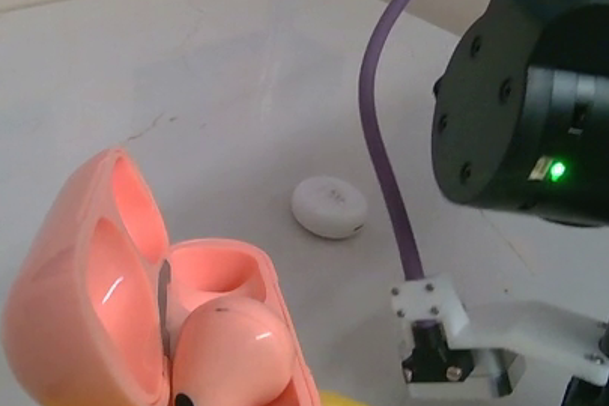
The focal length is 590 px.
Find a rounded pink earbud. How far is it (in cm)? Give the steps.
Position in the image: (232, 367)
Edge pixels: (172, 370), (292, 370)
Apparent size = 292 - 172 = 120 px
Real size ~ 1.5 cm
Distance from the camera = focal length * real size / apparent size = 590 * 1.5 / 120 = 7.4 cm
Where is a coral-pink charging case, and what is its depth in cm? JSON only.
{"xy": [81, 315], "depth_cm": 5.8}
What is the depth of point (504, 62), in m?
0.155
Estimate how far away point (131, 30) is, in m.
0.566
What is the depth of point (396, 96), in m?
0.547
